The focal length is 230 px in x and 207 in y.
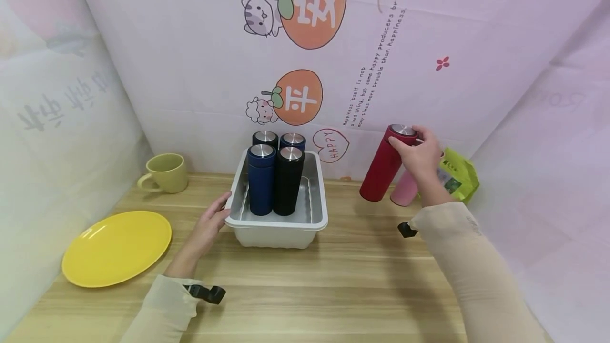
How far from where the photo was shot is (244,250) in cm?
54.4

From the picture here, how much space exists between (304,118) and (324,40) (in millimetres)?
209

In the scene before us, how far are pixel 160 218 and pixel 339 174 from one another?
54.7 cm

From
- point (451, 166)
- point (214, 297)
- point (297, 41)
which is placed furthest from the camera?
point (451, 166)

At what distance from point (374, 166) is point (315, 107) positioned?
227 millimetres

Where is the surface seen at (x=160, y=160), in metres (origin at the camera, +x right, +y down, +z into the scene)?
(-0.368, -0.030, 0.601)

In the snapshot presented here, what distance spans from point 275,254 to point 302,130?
0.371 m

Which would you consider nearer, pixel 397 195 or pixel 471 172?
pixel 471 172

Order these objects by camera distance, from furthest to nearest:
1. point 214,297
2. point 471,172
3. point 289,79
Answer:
point 471,172
point 289,79
point 214,297

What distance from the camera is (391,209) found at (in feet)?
2.297

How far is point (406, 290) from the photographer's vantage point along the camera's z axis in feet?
1.633

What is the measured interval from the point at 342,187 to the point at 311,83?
1.203ft

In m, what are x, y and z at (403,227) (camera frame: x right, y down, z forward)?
(0.203, 0.123, 0.440)

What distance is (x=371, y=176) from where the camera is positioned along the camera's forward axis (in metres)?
0.572

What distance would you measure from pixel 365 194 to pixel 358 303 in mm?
275

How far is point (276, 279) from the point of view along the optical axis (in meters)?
0.483

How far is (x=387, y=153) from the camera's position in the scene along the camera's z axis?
0.515m

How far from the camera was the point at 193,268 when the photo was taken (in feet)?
1.328

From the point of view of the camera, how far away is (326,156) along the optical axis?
2.343 feet

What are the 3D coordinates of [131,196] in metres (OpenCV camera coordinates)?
(-0.469, 0.081, 0.634)

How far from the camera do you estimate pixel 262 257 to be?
0.527 metres

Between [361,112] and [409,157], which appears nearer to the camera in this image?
[409,157]

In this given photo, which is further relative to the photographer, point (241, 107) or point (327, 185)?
point (327, 185)
